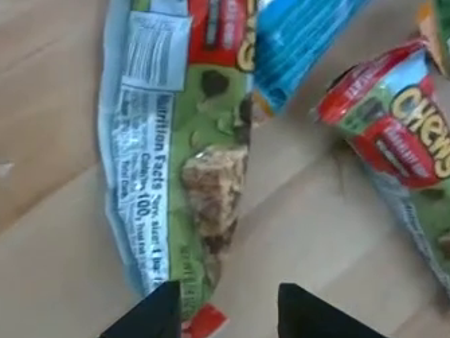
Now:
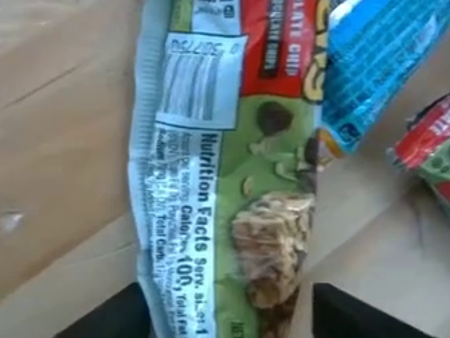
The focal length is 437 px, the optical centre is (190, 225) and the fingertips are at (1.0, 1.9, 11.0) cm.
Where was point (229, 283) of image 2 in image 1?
[180, 215]
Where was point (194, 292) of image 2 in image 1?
[151, 221]
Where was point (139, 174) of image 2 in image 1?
[107, 127]
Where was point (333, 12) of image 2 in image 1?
out of view
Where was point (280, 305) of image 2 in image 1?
[220, 234]
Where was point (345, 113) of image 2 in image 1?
[274, 80]
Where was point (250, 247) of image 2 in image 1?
[196, 187]
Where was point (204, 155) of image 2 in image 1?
[160, 112]
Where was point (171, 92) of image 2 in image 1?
[133, 60]
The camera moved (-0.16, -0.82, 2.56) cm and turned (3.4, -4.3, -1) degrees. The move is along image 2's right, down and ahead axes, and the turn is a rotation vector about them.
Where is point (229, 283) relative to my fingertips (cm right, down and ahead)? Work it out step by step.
Match in image 1: (180, 215)
Lens distortion: small
Corrected for the turn = (180, 215) rotated by (-3.4, 4.3, 1) degrees = (213, 241)
Parallax in y = 241 − 283 = -42 px
Pixels from centre = 241 − 225 = 16 px
Depth = (focal length × move down − pixels from centre × move ahead) ÷ parallax = (437 × (-0.82) − 16 × 2.56) ÷ (-42) = (-358.34 − 40.96) ÷ (-42) = -399.3 ÷ (-42) = 9.5 cm
Right of the camera = (x − centre x) × depth ÷ focal length = (229 − 190) × 9.5 ÷ 437 = 0.8 cm
Down from the camera = (y − centre y) × depth ÷ focal length = (283 − 225) × 9.5 ÷ 437 = 1.3 cm
Offset = (right, down, depth) − fingertips = (0.8, 1.3, 9.5) − (1.0, 1.9, 11.0) = (-0.2, -0.6, -1.5) cm
Is that point where the fingertips would close? maybe
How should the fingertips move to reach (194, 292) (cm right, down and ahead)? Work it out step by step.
Match in image 1: (151, 221)
Lens distortion: small
Corrected for the turn = (151, 221) rotated by (-3.4, 4.3, 1) degrees = (184, 247)
Parallax in y = 247 − 292 = -45 px
Pixels from centre = 247 − 225 = 22 px
Depth = (focal length × move down − pixels from centre × move ahead) ÷ parallax = (437 × (-0.82) − 22 × 2.56) ÷ (-45) = (-358.34 − 56.32) ÷ (-45) = -414.66 ÷ (-45) = 9.2 cm
Right of the camera = (x − centre x) × depth ÷ focal length = (194 − 190) × 9.2 ÷ 437 = 0.1 cm
Down from the camera = (y − centre y) × depth ÷ focal length = (292 − 225) × 9.2 ÷ 437 = 1.4 cm
Offset = (right, down, depth) − fingertips = (0.1, 1.4, 9.2) − (1.0, 1.9, 11.0) = (-0.9, -0.5, -1.8) cm
Is that point where the fingertips would close? maybe
